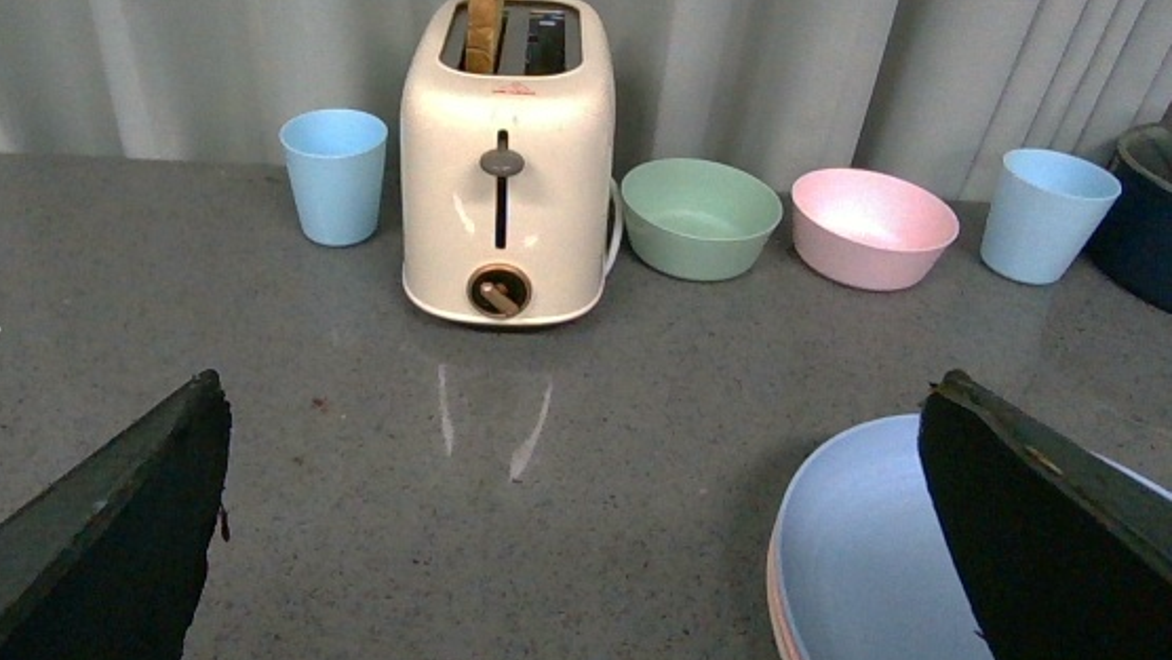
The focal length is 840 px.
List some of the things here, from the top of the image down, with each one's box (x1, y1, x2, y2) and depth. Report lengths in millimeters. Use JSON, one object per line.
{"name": "light blue cup", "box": [280, 110, 388, 247], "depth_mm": 590}
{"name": "black pot", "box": [1088, 124, 1172, 312], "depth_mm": 623}
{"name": "light blue cup", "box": [980, 150, 1121, 285], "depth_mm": 602}
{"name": "green bowl", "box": [622, 158, 782, 280], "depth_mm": 697}
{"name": "pink bowl", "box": [793, 169, 959, 291], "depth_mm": 685}

